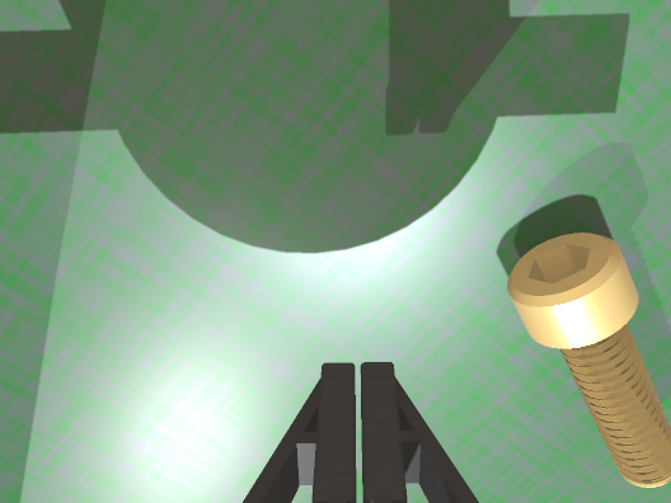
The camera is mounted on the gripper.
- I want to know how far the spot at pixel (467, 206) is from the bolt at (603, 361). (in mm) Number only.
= 45
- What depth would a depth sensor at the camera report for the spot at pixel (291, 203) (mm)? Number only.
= 144
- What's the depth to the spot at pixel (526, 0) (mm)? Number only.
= 126
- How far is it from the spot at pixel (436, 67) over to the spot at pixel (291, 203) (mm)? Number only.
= 42
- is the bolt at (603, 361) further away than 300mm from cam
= No
